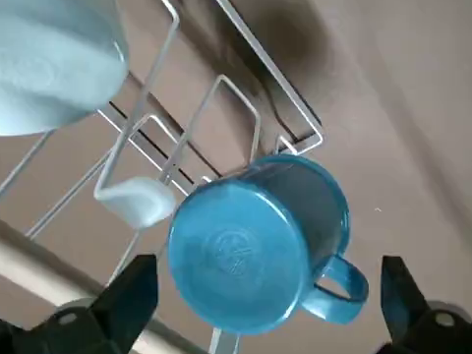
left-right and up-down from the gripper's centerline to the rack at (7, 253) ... 8.4 centimeters left and 1.7 centimeters up
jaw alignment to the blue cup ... 0.5 centimeters left and 1.5 centimeters up
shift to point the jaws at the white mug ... 5.6 centimeters left and 7.9 centimeters up
